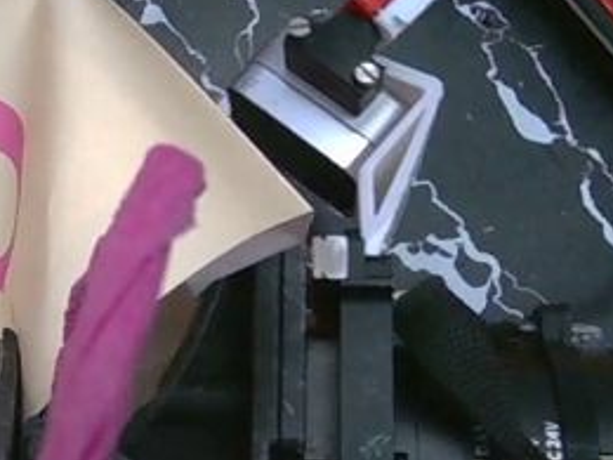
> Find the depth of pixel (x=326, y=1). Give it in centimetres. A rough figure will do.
35
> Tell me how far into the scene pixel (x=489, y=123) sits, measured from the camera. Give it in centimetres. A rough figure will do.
36
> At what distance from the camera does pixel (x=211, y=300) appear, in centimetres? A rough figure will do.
21
